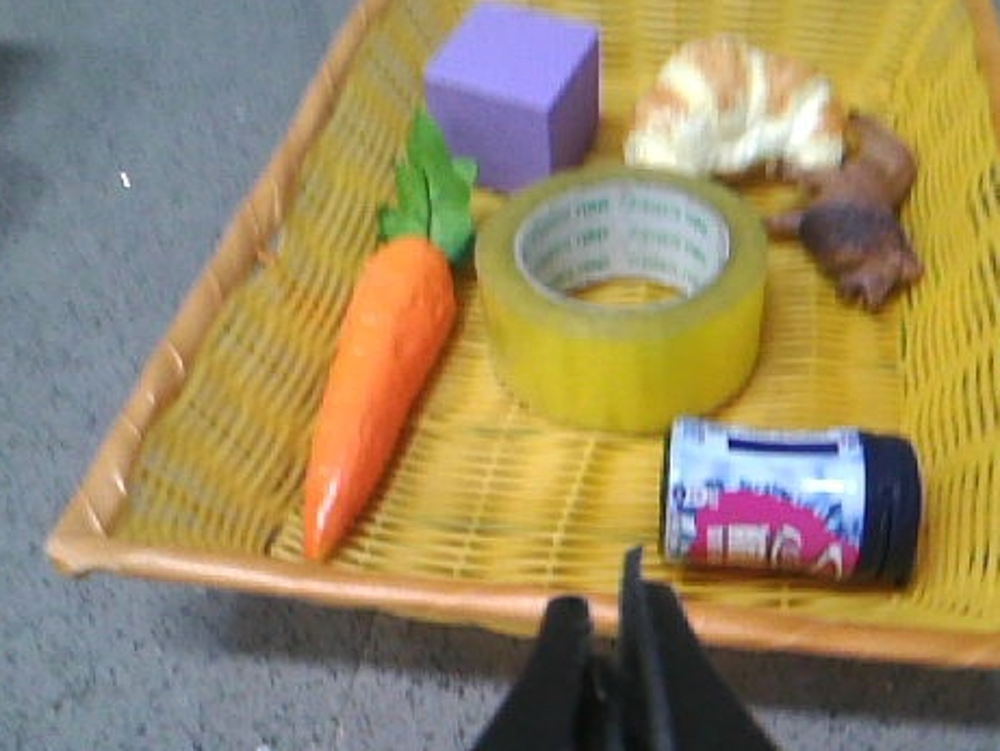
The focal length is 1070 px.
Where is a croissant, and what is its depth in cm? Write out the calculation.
Location: (727, 109)
Edges: (638, 105), (838, 105)
Apparent size = 838 - 638 = 200 px
Actual size ≈ 8.8 cm
Depth = focal length · actual size / apparent size = 1070 · 8.8 / 200 = 47.1 cm
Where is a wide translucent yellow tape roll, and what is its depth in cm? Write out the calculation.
Location: (597, 365)
Edges: (482, 297), (762, 297)
Apparent size = 762 - 482 = 280 px
Actual size ≈ 10.1 cm
Depth = focal length · actual size / apparent size = 1070 · 10.1 / 280 = 38.6 cm
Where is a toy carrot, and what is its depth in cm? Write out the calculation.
Location: (400, 315)
Edges: (343, 326), (437, 360)
Apparent size = √((437 - 343)² + (360 - 326)²) = 100 px
Actual size ≈ 3.7 cm
Depth = focal length · actual size / apparent size = 1070 · 3.7 / 100 = 39.6 cm
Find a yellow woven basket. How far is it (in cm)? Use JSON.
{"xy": [506, 511], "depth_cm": 38.0}
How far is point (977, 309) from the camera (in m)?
0.390
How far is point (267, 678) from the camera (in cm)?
34.3
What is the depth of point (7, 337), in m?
0.457
